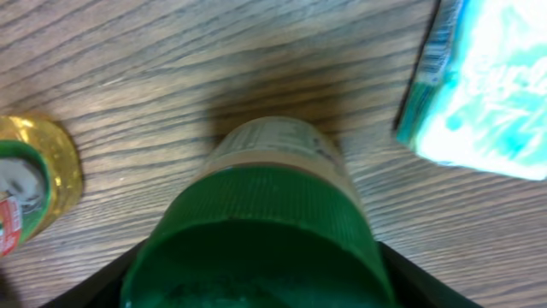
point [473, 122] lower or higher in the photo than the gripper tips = Higher
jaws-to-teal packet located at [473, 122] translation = Right by 73 mm / up by 40 mm / forward by 23 mm
